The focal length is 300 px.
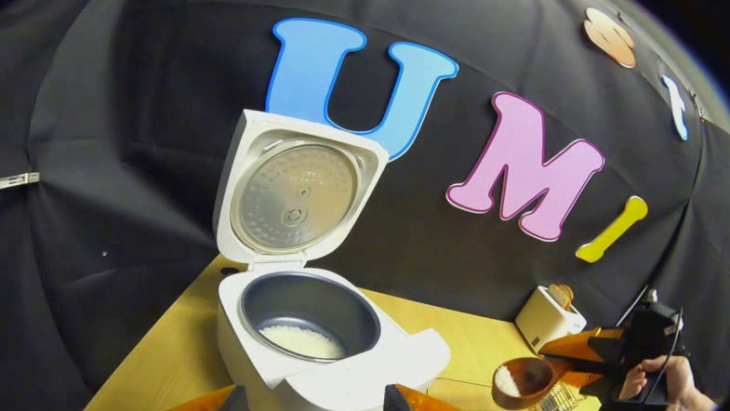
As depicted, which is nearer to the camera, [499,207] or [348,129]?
[348,129]

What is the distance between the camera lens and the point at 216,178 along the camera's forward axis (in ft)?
1.81

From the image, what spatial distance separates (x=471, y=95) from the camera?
508 millimetres

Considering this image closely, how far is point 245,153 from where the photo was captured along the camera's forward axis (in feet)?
1.06

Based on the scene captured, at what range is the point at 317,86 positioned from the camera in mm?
487

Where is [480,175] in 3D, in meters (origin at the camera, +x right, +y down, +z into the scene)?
(0.236, -0.077, 0.581)

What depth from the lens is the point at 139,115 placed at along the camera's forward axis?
18.24 inches

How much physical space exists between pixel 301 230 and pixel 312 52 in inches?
13.95

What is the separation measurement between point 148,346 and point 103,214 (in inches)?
14.36

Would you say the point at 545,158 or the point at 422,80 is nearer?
the point at 422,80

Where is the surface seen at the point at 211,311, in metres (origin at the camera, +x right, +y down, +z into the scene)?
(-0.292, 0.225, 0.480)

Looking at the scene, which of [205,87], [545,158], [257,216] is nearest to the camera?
[257,216]

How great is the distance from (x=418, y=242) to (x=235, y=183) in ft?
1.45

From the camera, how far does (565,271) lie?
0.72 meters

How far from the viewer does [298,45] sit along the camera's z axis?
449 millimetres

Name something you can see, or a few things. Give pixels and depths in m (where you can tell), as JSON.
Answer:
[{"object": "wooden spoon", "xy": [523, 379]}, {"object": "little rice", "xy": [300, 340], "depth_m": 0.435}, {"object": "toaster", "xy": [548, 315], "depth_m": 0.697}, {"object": "wire chopstick holder", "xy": [555, 402]}]

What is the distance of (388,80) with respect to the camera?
0.49 metres

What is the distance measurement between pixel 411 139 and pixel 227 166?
336mm
